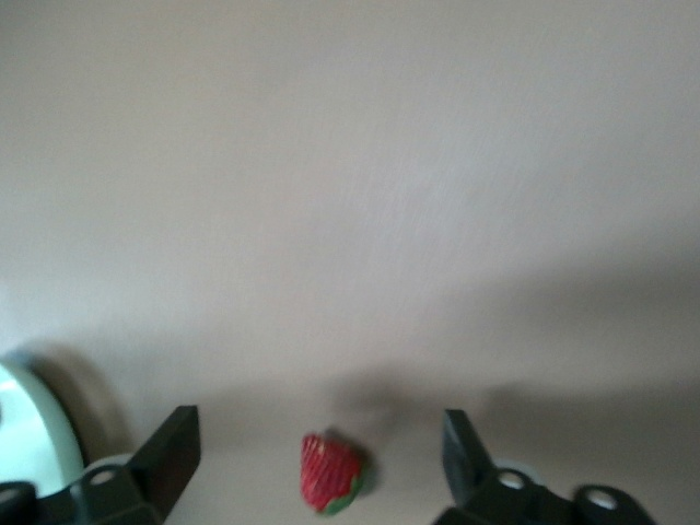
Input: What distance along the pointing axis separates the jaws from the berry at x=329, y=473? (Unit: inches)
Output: 1.2 in
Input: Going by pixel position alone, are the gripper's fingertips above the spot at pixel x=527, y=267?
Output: No
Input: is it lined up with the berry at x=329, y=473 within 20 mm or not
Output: No
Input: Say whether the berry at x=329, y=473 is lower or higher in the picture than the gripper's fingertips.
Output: Lower
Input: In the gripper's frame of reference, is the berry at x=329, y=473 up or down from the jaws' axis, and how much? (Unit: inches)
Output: 1.7 in down
